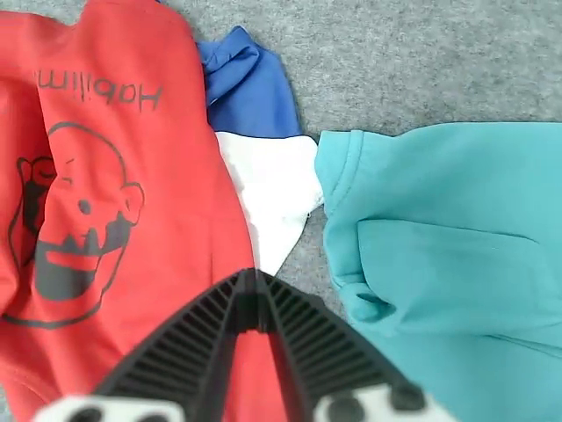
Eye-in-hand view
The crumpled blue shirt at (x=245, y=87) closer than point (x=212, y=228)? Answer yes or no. no
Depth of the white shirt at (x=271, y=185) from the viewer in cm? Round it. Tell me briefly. The depth of the white shirt at (x=271, y=185) is 25 cm.
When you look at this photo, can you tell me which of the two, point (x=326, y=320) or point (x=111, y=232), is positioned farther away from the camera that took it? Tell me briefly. Between point (x=326, y=320) and point (x=111, y=232), the more distant from the lens is point (x=111, y=232).
